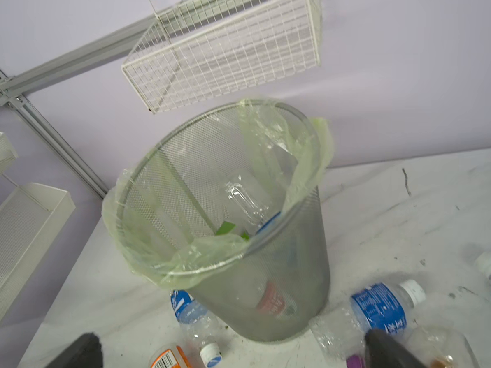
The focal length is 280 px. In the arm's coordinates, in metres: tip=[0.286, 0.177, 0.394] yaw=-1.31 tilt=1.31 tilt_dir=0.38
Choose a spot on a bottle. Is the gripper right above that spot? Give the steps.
Bottle: at (378, 308)
Where the gripper would land: below the picture
Offset right in the picture ~ 0.076 m
Offset up in the picture ~ 0.130 m
Picture right, in the arm's axes = (cos(yaw), sin(yaw)) = (cos(-1.31), sin(-1.31)) = (0.258, -0.966)
Picture up, in the arm's axes = (-sin(yaw), cos(yaw)) = (0.966, 0.258)
Move = offset right * picture right + offset up * picture up = 0.076 * (0.258, -0.966) + 0.130 * (0.966, 0.258) = (0.145, -0.040) m
Target = tip + move = (0.286, 0.177) + (0.145, -0.040) = (0.431, 0.137) m
Distance to move = sqrt(0.145**2 + (-0.040)**2) = 0.150 m
Lined up (within 0.02 m)? 0.150 >= 0.02, so no
